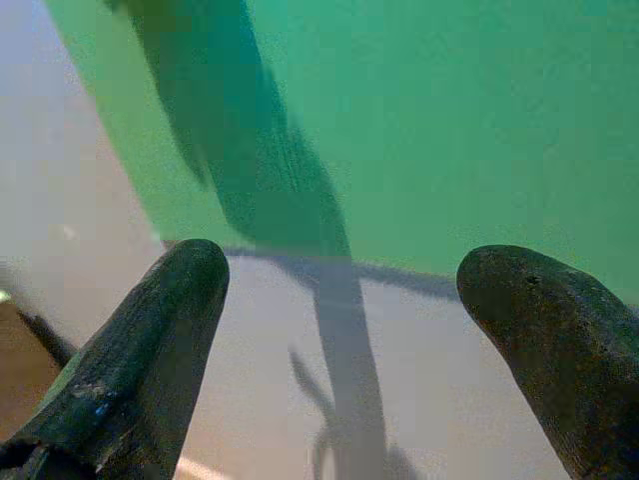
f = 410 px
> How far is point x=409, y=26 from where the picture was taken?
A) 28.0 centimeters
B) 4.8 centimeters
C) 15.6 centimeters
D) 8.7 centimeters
C) 15.6 centimeters
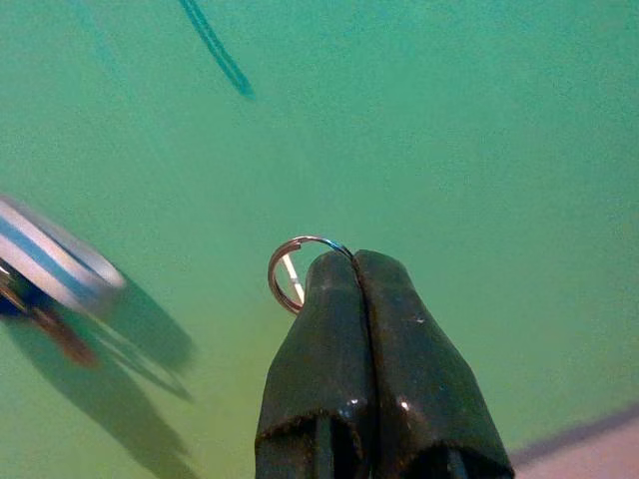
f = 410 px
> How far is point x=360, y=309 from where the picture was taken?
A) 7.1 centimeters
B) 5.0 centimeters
A) 7.1 centimeters
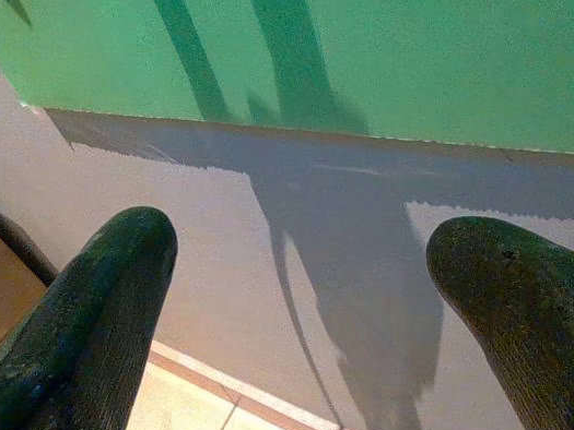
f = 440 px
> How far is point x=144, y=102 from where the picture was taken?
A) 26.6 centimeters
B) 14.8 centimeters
A) 26.6 centimeters
